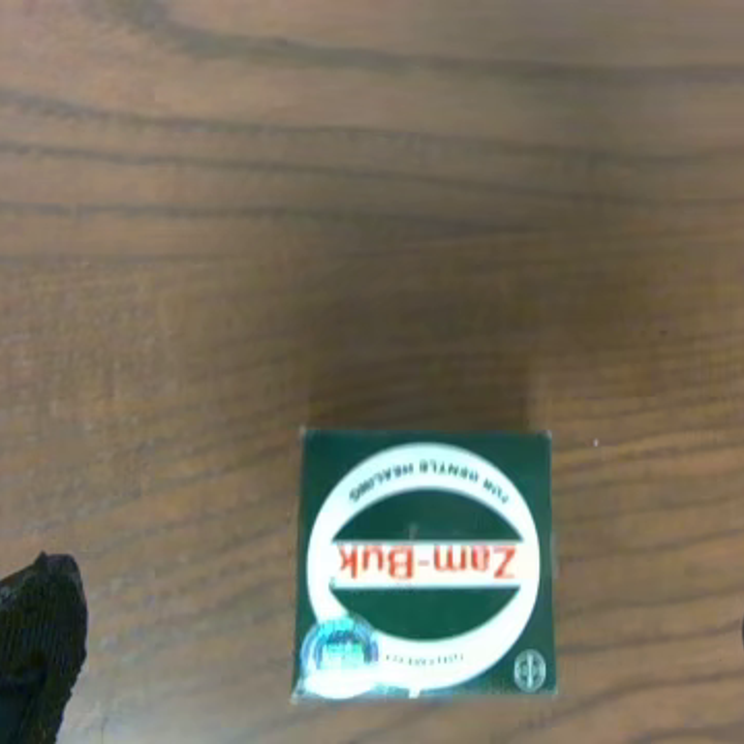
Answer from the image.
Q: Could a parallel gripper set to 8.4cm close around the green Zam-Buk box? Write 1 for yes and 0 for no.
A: 1
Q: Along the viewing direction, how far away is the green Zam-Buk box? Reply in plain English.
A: It's 16.0cm away.
